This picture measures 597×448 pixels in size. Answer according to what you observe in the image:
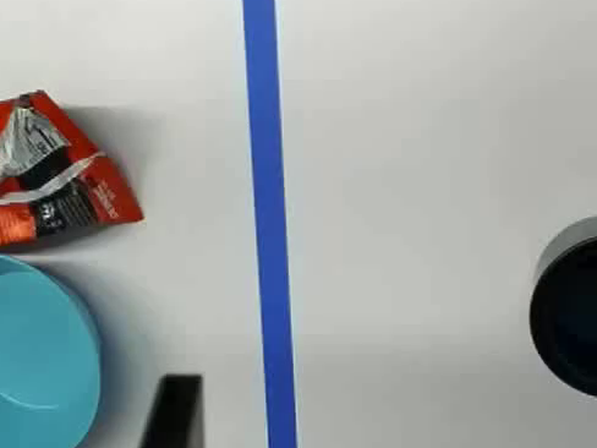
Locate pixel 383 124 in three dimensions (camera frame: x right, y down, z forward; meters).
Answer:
(0.059, -0.068, 0.636)

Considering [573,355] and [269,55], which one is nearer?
[573,355]

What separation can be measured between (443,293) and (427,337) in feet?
0.116

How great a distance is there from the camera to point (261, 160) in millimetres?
661

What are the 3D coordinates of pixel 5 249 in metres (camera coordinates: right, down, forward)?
(-0.238, 0.021, 0.722)

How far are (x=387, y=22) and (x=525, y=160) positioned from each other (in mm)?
132

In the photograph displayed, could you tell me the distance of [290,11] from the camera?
0.637m

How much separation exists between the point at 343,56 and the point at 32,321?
331 millimetres

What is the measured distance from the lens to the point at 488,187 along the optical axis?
62.8 centimetres

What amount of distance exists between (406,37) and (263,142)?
124mm

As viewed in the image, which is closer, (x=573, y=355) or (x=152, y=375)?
(x=573, y=355)

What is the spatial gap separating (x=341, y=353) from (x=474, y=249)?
12.6 centimetres

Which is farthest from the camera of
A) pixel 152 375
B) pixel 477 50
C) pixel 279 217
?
pixel 152 375

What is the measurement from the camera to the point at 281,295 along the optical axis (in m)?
0.677

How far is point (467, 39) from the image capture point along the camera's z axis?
2.015 ft

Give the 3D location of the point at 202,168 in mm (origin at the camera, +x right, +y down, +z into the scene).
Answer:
(-72, -41, 672)

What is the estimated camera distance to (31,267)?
67.4 cm

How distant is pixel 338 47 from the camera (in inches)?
24.97

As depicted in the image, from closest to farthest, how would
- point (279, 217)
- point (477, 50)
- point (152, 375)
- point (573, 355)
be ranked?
point (573, 355), point (477, 50), point (279, 217), point (152, 375)

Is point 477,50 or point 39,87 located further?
point 39,87

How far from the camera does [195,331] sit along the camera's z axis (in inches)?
27.52

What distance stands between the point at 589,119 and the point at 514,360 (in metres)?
0.175

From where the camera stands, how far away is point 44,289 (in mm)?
721
